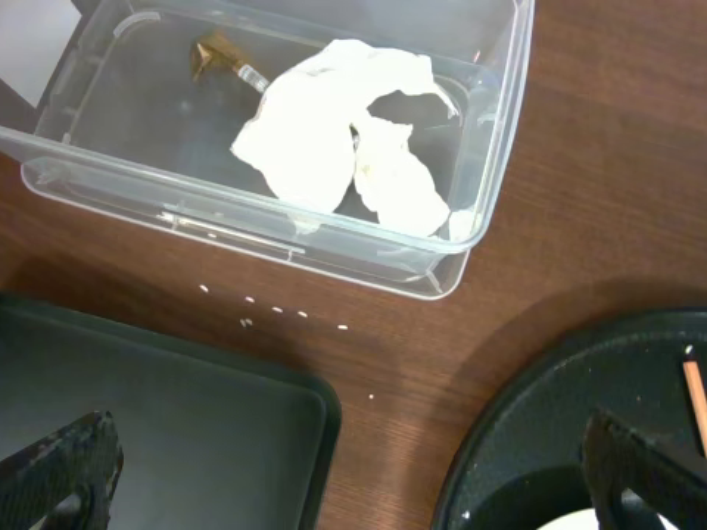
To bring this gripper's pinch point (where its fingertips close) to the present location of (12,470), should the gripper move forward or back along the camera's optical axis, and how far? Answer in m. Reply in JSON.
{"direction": "back", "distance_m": 0.027}

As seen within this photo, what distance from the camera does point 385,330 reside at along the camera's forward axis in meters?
0.328

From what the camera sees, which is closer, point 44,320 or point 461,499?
point 461,499

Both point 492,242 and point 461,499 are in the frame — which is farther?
point 492,242

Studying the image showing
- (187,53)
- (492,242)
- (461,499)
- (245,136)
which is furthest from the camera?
(187,53)

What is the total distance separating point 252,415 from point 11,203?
0.774 ft

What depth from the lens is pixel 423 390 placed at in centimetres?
31.9

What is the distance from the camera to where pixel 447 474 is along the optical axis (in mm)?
296

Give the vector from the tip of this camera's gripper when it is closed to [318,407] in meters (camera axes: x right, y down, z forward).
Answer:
(-0.022, 0.059, 0.217)

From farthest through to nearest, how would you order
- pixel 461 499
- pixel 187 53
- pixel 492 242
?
pixel 187 53 > pixel 492 242 > pixel 461 499

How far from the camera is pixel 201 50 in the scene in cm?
37.1

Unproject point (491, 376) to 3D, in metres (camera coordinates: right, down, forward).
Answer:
(0.093, 0.075, 0.322)

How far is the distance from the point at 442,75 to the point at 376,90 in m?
0.071

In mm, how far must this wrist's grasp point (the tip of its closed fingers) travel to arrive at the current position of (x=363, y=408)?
228

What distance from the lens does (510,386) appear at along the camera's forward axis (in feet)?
0.999

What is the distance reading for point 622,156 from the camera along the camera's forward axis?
36.7 cm

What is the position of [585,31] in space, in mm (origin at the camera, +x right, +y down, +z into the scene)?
(194, -195, 396)

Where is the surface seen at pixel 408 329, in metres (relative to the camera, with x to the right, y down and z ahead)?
(0.038, 0.044, 0.329)

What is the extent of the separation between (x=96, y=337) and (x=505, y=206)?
0.302 metres

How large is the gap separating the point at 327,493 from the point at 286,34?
1.129 feet

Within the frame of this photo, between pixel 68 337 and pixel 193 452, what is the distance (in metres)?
0.115

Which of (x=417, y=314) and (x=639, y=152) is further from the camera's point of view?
(x=639, y=152)

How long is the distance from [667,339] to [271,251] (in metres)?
0.281

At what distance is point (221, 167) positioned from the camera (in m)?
0.355

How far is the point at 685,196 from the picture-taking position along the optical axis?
360 millimetres

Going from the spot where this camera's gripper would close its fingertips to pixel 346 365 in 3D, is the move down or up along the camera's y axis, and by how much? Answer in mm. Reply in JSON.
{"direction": "down", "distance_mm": 34}

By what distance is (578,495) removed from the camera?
0.301 m
